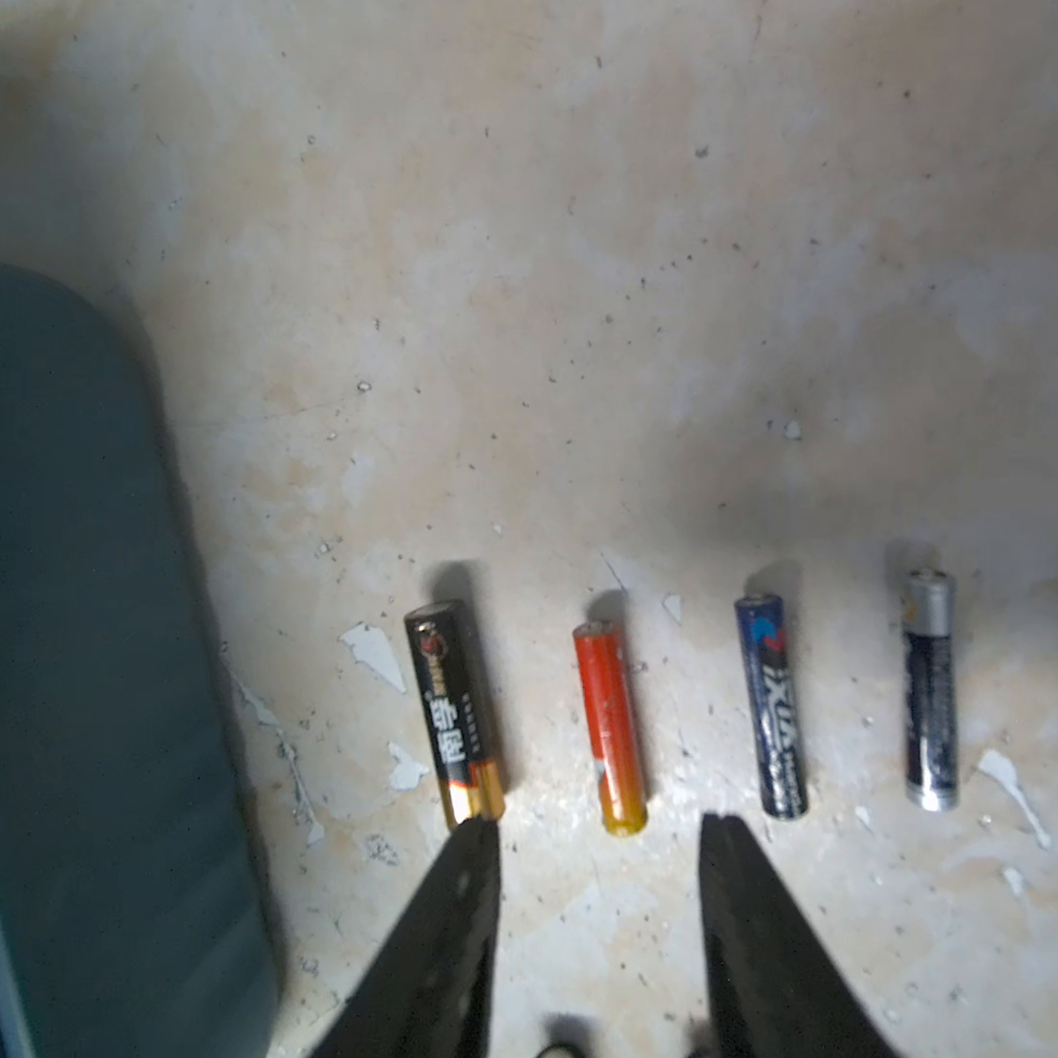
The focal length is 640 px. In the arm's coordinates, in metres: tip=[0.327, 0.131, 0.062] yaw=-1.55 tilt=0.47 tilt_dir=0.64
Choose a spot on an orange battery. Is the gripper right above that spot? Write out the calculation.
Orange battery: pixel (598, 637)
Spot straight below the gripper: (659, 712)
Offset right in the image ≈ -0.013 m
Offset up in the image ≈ 0.017 m
Image right, in the arm's axes = (cos(yaw), sin(yaw)) = (cos(-1.55), sin(-1.55)) = (0.021, -1.000)
Image up, in the arm's axes = (-sin(yaw), cos(yaw)) = (1.000, 0.021)
Move = offset right * image right + offset up * image up = -0.013 * (0.021, -1.000) + 0.017 * (1.000, 0.021) = (0.017, 0.013) m
Target = tip + move = (0.327, 0.131) + (0.017, 0.013) = (0.344, 0.144) m
Distance to move = sqrt(0.017^2 + 0.013^2) = 0.021 m
Lined up (within 0.02 m)? 0.021 >= 0.02, so no
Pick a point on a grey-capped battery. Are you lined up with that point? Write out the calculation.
Grey-capped battery: pixel (930, 722)
Spot straight below the gripper: (659, 712)
Offset right in the image ≈ 0.052 m
Offset up in the image ≈ 0.007 m
Image right, in the arm's axes = (cos(yaw), sin(yaw)) = (cos(-1.55), sin(-1.55)) = (0.021, -1.000)
Image up, in the arm's axes = (-sin(yaw), cos(yaw)) = (1.000, 0.021)
Move = offset right * image right + offset up * image up = 0.052 * (0.021, -1.000) + 0.007 * (1.000, 0.021) = (0.008, -0.052) m
Target = tip + move = (0.327, 0.131) + (0.008, -0.052) = (0.335, 0.079) m
Distance to move = sqrt(0.008^2 + (-0.052)^2) = 0.053 m
Lined up (within 0.02 m)? 0.053 >= 0.02, so no
